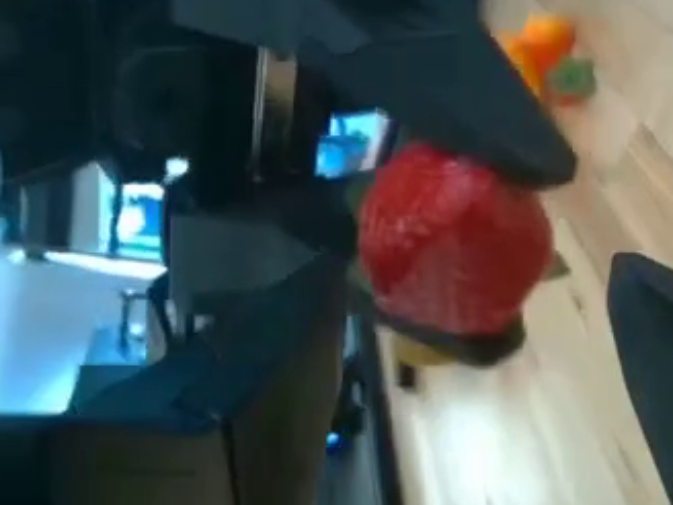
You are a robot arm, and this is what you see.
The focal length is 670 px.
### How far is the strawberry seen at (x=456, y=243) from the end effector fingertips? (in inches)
0.5 in

